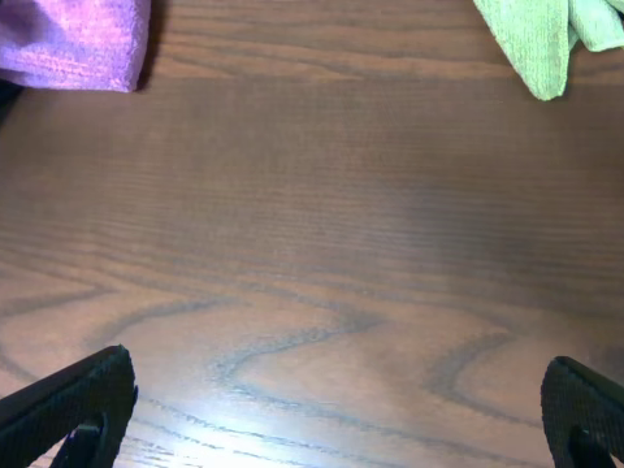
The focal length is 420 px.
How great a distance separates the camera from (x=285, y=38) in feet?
1.130

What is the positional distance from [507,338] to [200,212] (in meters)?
0.226

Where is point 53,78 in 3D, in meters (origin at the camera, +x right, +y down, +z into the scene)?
(-0.213, -0.129, 0.358)

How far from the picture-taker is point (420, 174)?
0.290 metres

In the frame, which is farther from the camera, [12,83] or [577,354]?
[12,83]

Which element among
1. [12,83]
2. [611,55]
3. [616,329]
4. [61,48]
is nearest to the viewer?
[616,329]

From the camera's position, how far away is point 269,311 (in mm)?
285

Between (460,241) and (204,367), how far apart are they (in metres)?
0.189

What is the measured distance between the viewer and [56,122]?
14.40 inches

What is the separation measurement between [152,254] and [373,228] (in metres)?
0.162

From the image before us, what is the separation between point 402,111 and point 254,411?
0.230 metres

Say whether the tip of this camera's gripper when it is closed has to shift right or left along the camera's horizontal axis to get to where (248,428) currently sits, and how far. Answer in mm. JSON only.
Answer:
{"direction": "left", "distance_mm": 44}

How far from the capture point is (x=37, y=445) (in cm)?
7.1

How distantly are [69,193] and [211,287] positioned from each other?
148 mm

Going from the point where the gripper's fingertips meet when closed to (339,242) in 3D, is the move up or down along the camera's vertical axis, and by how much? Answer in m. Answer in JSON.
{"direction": "up", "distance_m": 0.029}

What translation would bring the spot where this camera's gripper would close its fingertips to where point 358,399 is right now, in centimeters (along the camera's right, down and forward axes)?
(2.4, 6.8, 16.4)

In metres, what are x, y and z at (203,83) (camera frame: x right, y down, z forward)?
(-0.088, -0.122, 0.347)

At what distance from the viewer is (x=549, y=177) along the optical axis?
272mm

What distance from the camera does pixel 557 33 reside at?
26.3cm

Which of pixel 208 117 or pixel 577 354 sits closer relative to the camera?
pixel 577 354

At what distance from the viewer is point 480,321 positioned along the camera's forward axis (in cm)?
25.7

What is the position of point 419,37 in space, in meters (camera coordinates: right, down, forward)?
(0.083, -0.153, 0.320)

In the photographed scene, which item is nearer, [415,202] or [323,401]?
[323,401]

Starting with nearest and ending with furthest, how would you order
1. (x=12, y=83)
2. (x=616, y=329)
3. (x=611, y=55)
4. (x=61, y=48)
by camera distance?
1. (x=616, y=329)
2. (x=611, y=55)
3. (x=61, y=48)
4. (x=12, y=83)

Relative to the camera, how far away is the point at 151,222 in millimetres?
322

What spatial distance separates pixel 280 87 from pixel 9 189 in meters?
0.236

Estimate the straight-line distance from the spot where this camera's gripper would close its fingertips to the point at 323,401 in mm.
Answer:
182
